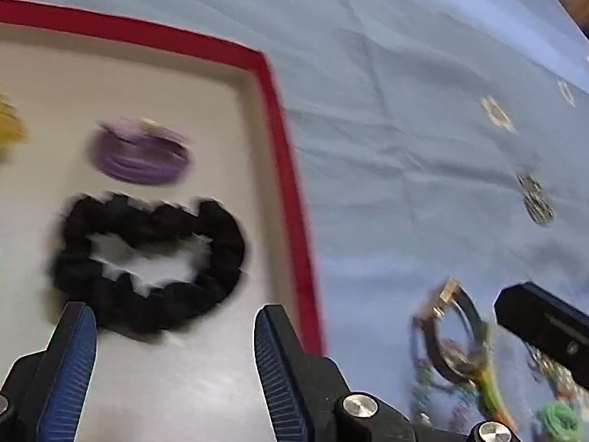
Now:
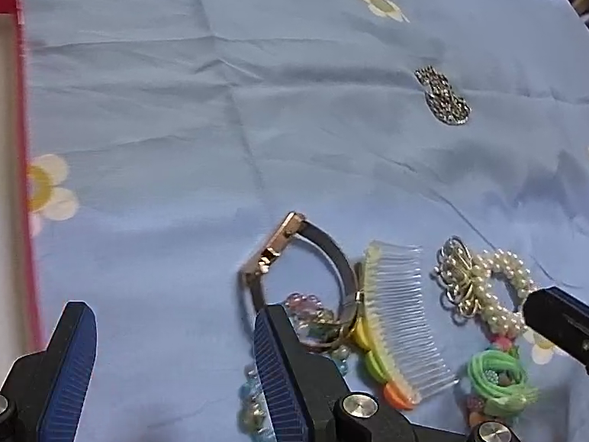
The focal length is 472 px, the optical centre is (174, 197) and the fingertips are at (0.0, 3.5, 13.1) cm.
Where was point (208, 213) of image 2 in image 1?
[392, 268]
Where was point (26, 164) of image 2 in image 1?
[300, 211]
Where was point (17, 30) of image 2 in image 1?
[268, 91]
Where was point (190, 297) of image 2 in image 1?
[379, 333]
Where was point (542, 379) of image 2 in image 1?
out of view
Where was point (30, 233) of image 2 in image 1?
[311, 269]
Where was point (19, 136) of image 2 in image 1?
[284, 185]
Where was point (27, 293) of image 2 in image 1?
[302, 318]
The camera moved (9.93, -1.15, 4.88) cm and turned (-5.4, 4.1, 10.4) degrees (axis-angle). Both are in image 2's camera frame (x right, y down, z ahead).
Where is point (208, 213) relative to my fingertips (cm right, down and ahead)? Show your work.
Match in image 1: (392, 268)
Lens distortion: too large to triangulate
Depth: about 21.9 cm
Right of the camera = (x - centre x) * depth / focal length = (208 - 174) * 21.9 / 472 = 1.6 cm
Down from the camera = (y - centre y) * depth / focal length = (213 - 197) * 21.9 / 472 = 0.7 cm
Offset = (right, down, depth) - fingertips = (1.6, 0.7, 21.9) - (0.0, 3.5, 13.1) = (1.6, -2.8, 8.8) cm
Would closing now pinch that exact spot? no
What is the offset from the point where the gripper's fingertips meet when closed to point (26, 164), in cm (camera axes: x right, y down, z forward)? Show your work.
Match in image 1: (300, 211)
Lens distortion: small
With the camera's turn undone = (300, 211) rotated by (5.4, -4.1, -10.4) degrees = (261, 147)
Disparity in x = 261 - 26 = 235 px
Pixels from centre = 261 - 174 = 87 px
Depth = (focal length * move right - pixels from centre * move ahead) / disparity = (472 * 9.93 - 87 * 4.88) / 235 = (4686.96 - 424.56) / 235 = 4262.4 / 235 = 18.1 cm
Right of the camera: about -5.9 cm
Down from the camera: about -1.3 cm
Offset = (right, down, depth) - fingertips = (-5.9, -1.3, 18.1) - (0.0, 3.5, 13.1) = (-5.9, -4.8, 5.0) cm
Would closing now pinch that exact spot? no
